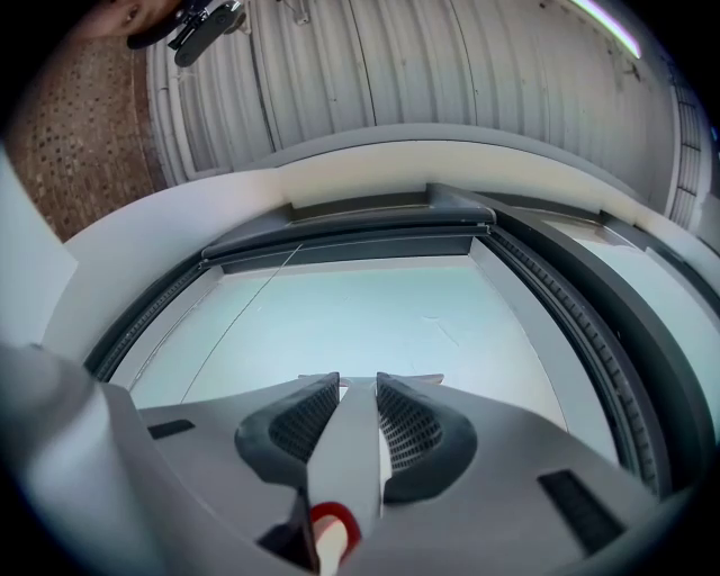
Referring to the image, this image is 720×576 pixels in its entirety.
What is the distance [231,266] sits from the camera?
0.474 m

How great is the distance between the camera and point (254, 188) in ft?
2.439

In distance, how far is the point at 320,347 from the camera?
23.8cm

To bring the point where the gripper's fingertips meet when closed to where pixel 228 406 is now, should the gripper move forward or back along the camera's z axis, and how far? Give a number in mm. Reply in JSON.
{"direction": "back", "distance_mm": 56}

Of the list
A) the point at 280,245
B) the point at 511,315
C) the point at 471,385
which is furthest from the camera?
the point at 280,245

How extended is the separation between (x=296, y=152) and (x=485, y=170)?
1.211m

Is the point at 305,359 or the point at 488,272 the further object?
the point at 488,272

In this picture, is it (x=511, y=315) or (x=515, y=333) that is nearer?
(x=515, y=333)

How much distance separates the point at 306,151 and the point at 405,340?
50.18 inches

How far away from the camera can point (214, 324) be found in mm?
313

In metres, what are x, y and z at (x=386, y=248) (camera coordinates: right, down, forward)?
(0.063, -0.101, 0.392)

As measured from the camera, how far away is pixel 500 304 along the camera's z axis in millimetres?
243

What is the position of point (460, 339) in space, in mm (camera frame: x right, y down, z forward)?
(139, 67, 210)

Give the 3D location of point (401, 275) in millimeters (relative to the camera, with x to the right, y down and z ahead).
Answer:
(88, -33, 353)

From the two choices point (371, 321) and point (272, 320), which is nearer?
point (371, 321)

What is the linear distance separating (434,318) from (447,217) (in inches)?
8.45

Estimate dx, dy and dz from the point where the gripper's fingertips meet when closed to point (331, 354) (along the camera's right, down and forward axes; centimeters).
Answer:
(-3.2, 3.6, 11.8)

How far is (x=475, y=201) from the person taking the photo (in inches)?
15.13

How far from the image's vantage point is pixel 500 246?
0.255m

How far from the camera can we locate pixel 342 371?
0.664 ft

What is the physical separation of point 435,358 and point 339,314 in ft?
0.544

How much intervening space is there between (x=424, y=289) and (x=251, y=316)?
34.9cm

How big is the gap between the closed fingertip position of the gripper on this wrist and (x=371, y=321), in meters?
0.159

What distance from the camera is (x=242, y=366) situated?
0.221 metres

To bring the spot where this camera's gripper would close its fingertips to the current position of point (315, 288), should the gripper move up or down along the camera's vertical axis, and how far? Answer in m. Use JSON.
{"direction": "up", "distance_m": 0.057}

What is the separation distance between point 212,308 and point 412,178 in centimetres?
112.3

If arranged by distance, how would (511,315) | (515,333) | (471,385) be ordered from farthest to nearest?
(511,315), (515,333), (471,385)
